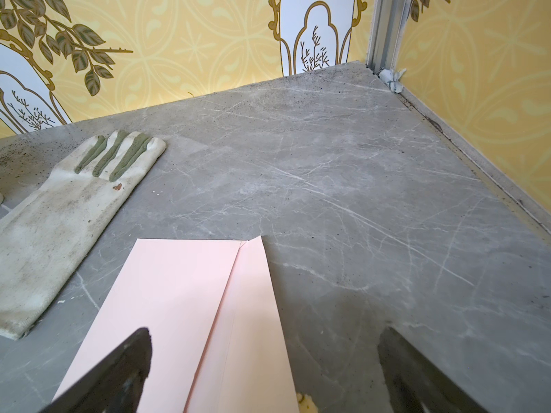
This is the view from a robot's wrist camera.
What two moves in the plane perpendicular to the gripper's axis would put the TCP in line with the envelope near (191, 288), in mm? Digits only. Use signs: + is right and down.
(-56, 50)

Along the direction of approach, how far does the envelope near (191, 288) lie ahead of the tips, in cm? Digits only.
7.7

